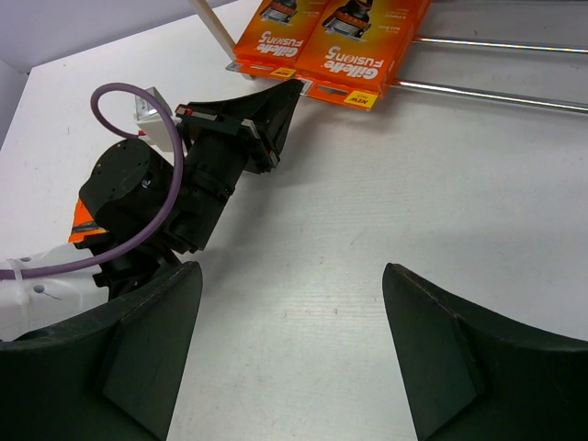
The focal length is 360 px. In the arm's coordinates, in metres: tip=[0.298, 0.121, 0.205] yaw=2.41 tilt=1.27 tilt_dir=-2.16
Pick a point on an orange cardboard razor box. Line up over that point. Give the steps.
Orange cardboard razor box: pixel (350, 60)
Spot straight below the gripper: (383, 316)
Error right in the image ≈ 0.001 m
Error up in the image ≈ 0.249 m
Image right, in the arm's axes = (cos(yaw), sin(yaw)) = (cos(2.41), sin(2.41)) = (-0.744, 0.668)
Image up, in the arm's axes = (-sin(yaw), cos(yaw)) = (-0.668, -0.744)
Move = error right × image right + error up × image up = 0.001 × (-0.744, 0.668) + 0.249 × (-0.668, -0.744) = (-0.167, -0.185) m
New position = tip + move = (0.298, 0.121) + (-0.167, -0.185) = (0.131, -0.064) m
Length of the move = √((-0.167)² + (-0.185)²) = 0.249 m
Lined up before moving (within 0.02 m)? 0.249 ≥ 0.02, so no
